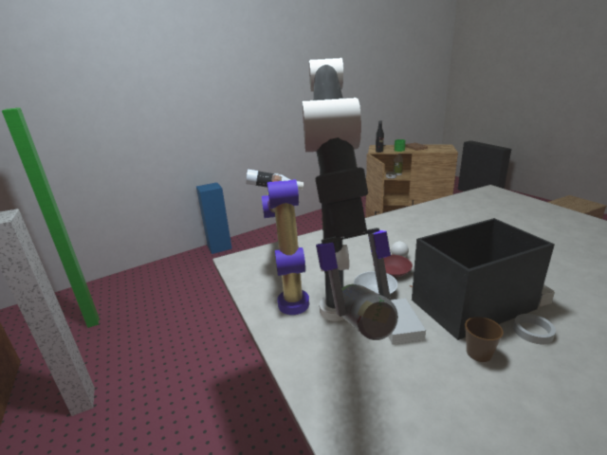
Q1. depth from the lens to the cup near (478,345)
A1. ~885 mm

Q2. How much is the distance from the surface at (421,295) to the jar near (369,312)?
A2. ~655 mm

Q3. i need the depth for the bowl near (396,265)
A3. ~1330 mm

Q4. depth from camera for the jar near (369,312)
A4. ~502 mm

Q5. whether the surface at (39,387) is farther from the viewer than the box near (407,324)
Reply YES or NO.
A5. YES

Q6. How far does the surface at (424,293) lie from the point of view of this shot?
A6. ~1079 mm

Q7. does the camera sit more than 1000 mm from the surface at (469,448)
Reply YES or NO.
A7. NO

